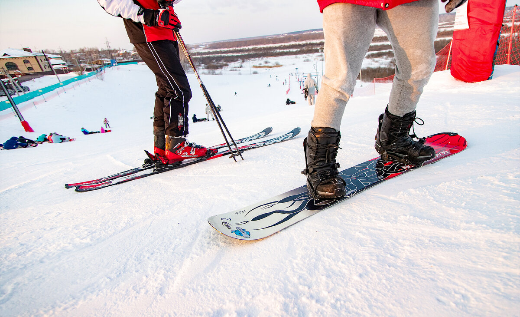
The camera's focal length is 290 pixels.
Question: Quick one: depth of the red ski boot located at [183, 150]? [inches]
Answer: 76.8 in

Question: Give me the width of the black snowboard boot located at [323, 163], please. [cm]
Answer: 13.2 cm

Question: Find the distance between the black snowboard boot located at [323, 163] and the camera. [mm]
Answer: 1190 mm

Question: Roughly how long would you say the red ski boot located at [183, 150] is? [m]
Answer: 0.343 m

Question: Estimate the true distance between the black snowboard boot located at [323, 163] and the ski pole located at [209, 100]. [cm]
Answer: 105.4 cm

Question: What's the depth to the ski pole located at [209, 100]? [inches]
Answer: 76.9 in

